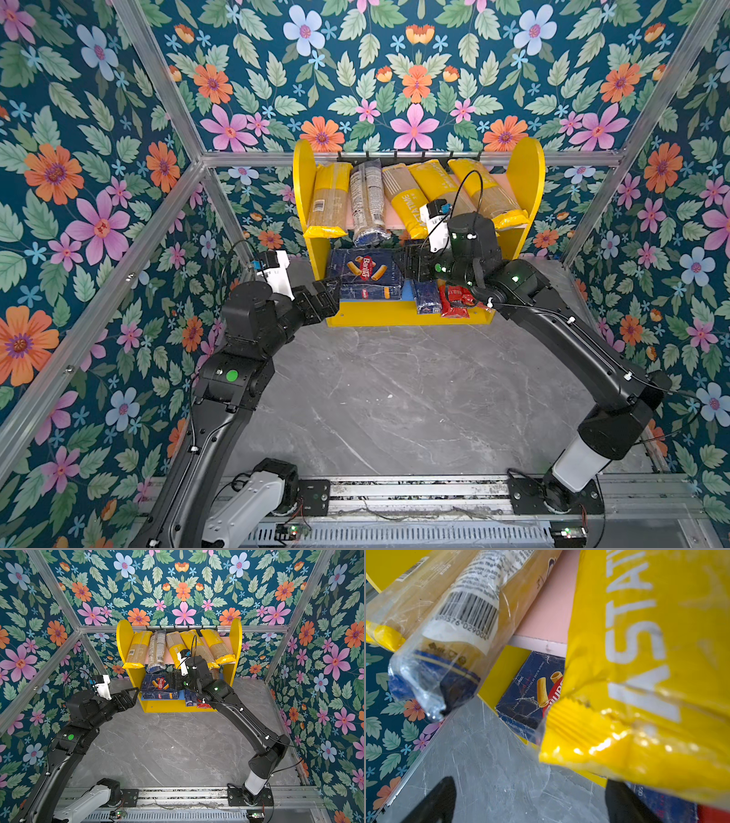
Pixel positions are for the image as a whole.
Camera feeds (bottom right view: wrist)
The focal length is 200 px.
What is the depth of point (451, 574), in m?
0.185
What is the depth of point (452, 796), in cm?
9.2
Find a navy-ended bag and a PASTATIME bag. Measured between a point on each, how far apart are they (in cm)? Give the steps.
Navy-ended bag: at (446, 660), depth ≈ 9.7 cm
PASTATIME bag: at (678, 653), depth ≈ 5.1 cm
Difference across the image ≈ 7.8 cm
Depth difference = 9.7 - 5.1 = 4.6 cm
Total distance = √(difference across the image² + depth difference²) = √(7.8² + 4.6²) = 9.1 cm
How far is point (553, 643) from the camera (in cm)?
12.1
